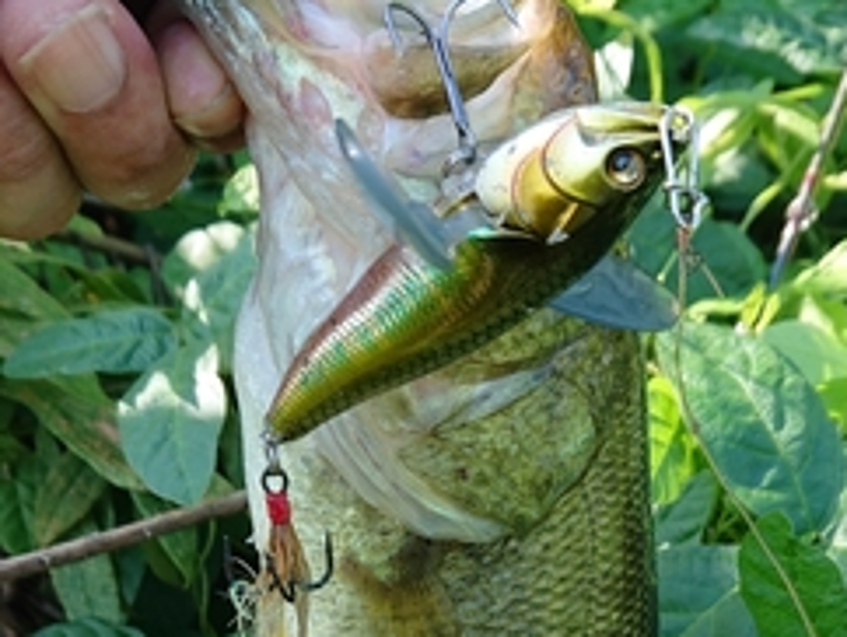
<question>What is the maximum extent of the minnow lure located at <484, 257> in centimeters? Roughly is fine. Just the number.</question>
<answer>9</answer>
